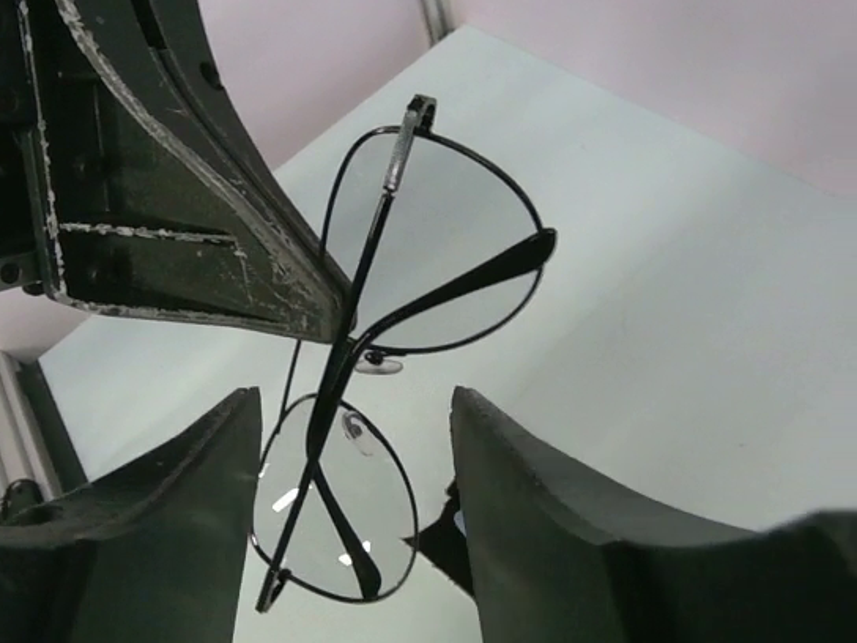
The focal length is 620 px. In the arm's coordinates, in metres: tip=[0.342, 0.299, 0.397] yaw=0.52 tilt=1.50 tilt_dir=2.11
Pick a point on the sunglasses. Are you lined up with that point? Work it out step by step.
Sunglasses: pixel (330, 498)
Where the gripper would land, going straight down: (375, 428)
Gap right in the image ~ -0.014 m
Gap up in the image ~ -0.016 m
Image right, in the arm's axes = (cos(yaw), sin(yaw)) = (cos(0.52), sin(0.52)) = (0.868, 0.497)
Image up, in the arm's axes = (-sin(yaw), cos(yaw)) = (-0.497, 0.868)
Move = gap right * image right + gap up * image up = -0.014 * (0.868, 0.497) + (-0.016) * (-0.497, 0.868) = (-0.004, -0.021) m
Target = tip + move = (0.342, 0.299) + (-0.004, -0.021) = (0.338, 0.278) m
Length of the move = sqrt((-0.004)**2 + (-0.021)**2) = 0.021 m
Lined up (within 0.02 m)? 0.021 >= 0.02, so no
